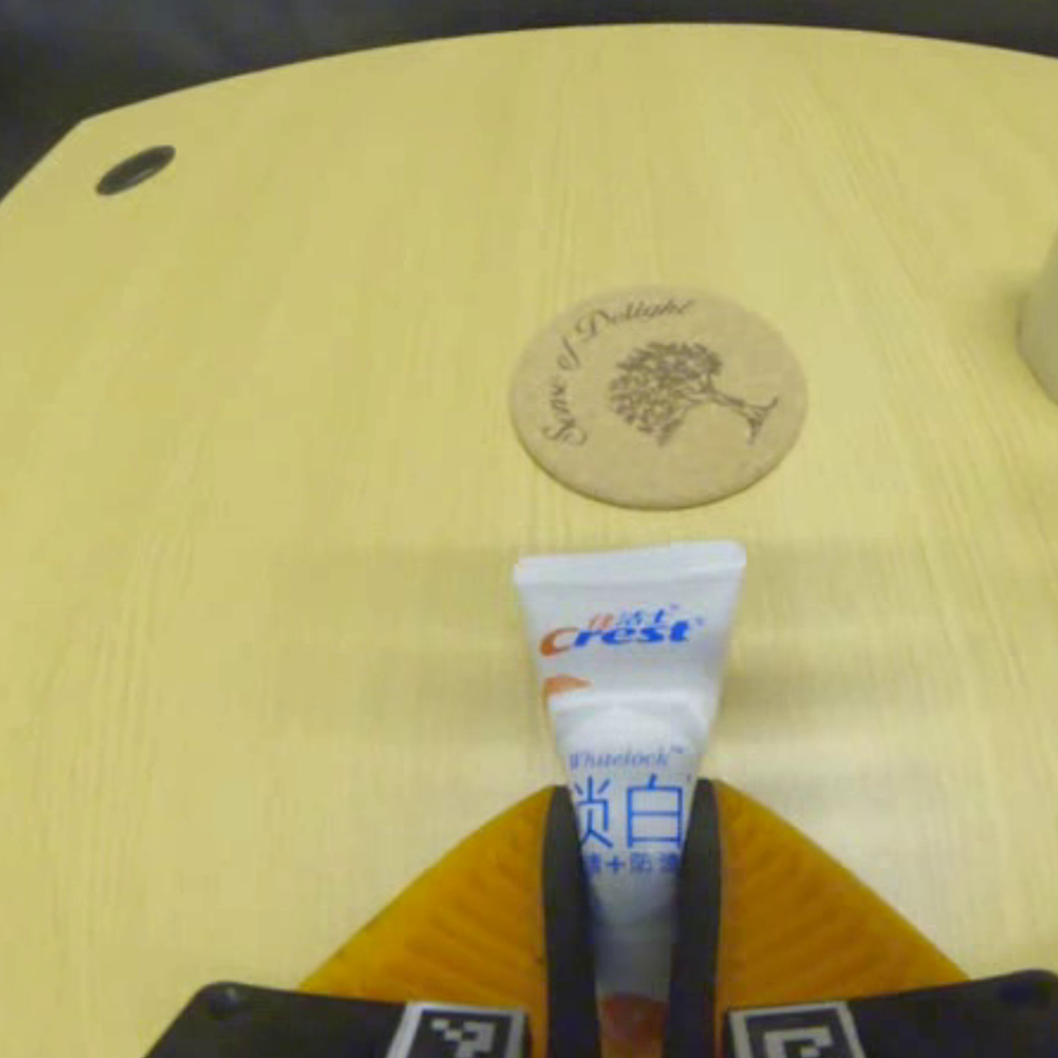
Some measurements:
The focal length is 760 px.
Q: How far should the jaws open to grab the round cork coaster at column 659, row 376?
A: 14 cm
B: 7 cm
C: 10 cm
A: C: 10 cm
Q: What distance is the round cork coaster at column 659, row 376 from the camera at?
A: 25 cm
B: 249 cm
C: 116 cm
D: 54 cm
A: A: 25 cm
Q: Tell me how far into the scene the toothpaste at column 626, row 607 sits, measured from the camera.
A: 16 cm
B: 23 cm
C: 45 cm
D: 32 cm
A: A: 16 cm
